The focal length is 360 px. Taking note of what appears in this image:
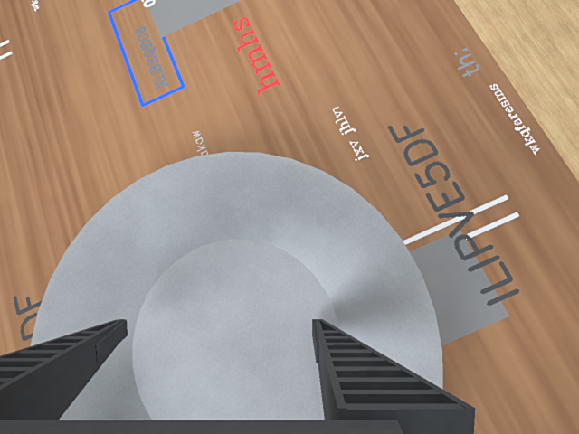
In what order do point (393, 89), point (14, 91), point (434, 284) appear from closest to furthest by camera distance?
point (434, 284)
point (393, 89)
point (14, 91)

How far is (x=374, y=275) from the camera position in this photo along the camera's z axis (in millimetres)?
134

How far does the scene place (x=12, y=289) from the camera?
16.5 centimetres

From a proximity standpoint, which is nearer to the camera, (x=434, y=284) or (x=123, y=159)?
(x=434, y=284)

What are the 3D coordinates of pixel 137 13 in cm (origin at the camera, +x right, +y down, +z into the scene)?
(-7.9, -10.7, 19.1)

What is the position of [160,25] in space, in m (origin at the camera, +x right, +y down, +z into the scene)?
(-0.066, -0.098, 0.187)

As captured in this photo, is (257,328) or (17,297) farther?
(17,297)

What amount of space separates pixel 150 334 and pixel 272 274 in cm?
5.6

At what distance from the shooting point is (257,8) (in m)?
0.18

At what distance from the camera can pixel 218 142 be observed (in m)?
0.17

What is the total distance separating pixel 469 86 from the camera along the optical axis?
159 mm

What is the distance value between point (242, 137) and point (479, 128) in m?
0.10

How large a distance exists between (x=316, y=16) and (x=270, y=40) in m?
0.03

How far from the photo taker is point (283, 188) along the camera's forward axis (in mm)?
144

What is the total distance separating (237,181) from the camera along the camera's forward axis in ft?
0.48

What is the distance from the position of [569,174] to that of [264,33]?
0.15 m

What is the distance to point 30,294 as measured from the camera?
164mm

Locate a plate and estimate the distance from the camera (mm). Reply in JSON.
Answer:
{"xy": [234, 291], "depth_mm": 148}
